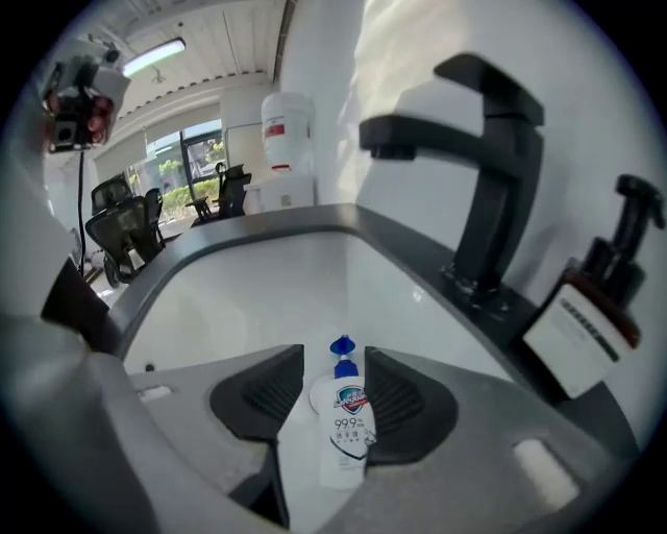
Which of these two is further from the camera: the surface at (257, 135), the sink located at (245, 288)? The surface at (257, 135)
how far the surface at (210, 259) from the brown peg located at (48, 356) There isn't a brown peg in this view.
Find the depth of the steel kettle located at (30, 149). I don't see the steel kettle anywhere in the frame.
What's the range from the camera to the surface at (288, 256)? 26.2 centimetres
